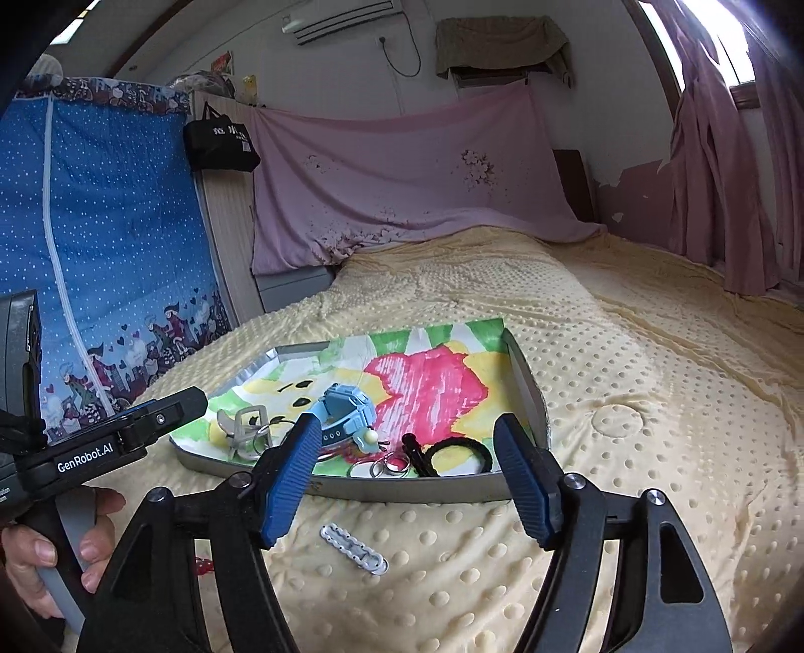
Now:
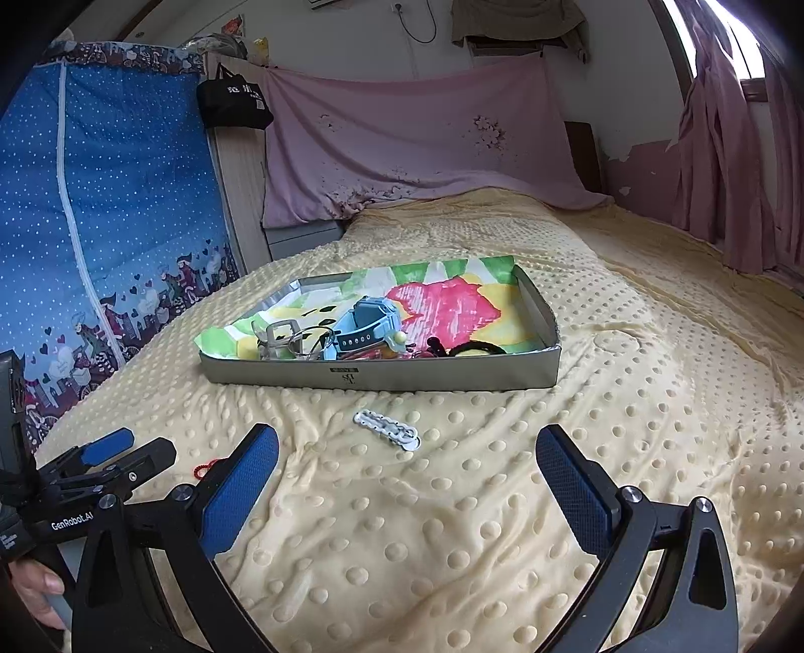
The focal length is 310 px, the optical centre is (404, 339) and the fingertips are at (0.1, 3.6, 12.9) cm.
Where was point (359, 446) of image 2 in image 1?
[324, 567]
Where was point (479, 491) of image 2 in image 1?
[443, 632]
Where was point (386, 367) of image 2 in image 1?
[350, 484]
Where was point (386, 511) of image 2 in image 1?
[346, 644]
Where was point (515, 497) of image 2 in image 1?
[483, 635]
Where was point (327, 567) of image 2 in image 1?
out of view
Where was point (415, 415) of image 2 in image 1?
[383, 535]
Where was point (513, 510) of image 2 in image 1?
[479, 649]
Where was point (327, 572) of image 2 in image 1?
out of view
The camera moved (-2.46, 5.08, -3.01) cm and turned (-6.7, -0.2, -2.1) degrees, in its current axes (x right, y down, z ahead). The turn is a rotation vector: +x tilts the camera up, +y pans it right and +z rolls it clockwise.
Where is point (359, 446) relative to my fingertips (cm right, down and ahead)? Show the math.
Match in image 1: (324, 567)
Lens distortion: too large to triangulate
Depth by eye ≈ 19.6 cm
Right of the camera ≈ -2.9 cm
Down from the camera ≈ 7.2 cm
From the fingertips = (right, down, depth) - fingertips = (-2.9, 7.2, 19.6) - (0.1, 3.6, 12.9) = (-3.0, 3.6, 6.7) cm
Between the fingers? no
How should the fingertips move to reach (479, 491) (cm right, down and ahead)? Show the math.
Match in image 1: (443, 632)
Lens distortion: too large to triangulate
Depth by eye ≈ 14.5 cm
Right of the camera ≈ 3.9 cm
Down from the camera ≈ 8.0 cm
From the fingertips = (right, down, depth) - fingertips = (3.9, 8.0, 14.5) - (0.1, 3.6, 12.9) = (3.8, 4.4, 1.6) cm
Between the fingers? no
